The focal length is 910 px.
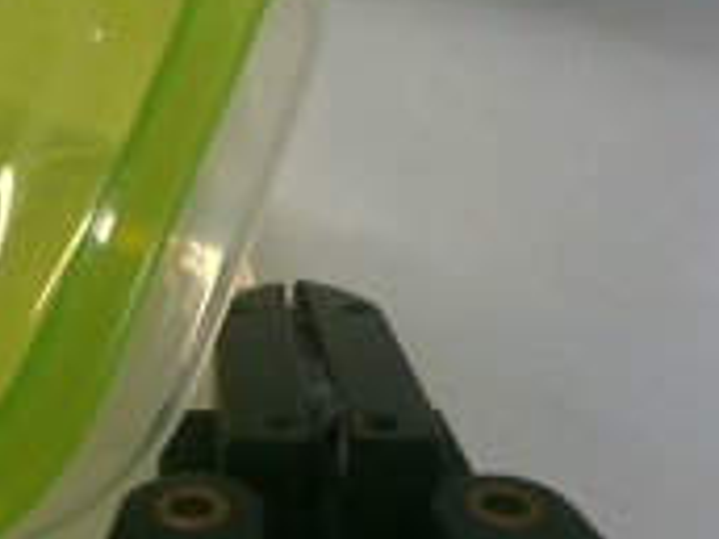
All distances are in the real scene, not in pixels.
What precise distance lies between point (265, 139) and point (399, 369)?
0.221 ft

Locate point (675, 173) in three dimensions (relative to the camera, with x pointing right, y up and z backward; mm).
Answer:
(44, 13, -138)

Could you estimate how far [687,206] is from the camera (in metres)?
0.14

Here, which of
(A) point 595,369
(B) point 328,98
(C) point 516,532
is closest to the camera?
(C) point 516,532

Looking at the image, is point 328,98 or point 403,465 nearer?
point 403,465

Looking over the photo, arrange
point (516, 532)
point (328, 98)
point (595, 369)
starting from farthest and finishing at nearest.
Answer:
point (328, 98), point (595, 369), point (516, 532)

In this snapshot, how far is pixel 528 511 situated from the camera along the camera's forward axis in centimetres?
7.6

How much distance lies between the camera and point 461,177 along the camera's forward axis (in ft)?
0.47

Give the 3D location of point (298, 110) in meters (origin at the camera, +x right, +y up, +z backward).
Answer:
(-0.011, 0.026, -0.152)

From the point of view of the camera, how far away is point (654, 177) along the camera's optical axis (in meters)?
0.14

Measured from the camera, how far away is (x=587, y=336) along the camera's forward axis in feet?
0.43

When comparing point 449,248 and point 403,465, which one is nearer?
point 403,465

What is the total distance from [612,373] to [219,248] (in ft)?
0.19

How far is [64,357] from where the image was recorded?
12.6 cm

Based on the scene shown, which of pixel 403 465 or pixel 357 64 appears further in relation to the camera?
pixel 357 64

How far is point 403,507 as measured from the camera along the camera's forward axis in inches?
3.15

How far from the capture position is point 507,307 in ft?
0.44

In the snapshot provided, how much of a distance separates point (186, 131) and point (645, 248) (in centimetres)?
7.0

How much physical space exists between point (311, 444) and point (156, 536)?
18 mm

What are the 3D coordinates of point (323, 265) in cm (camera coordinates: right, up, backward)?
(-0.6, 0.1, -14.0)

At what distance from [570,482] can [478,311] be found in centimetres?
2.7

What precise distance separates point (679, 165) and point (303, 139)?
0.183ft

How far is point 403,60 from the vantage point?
0.503 feet
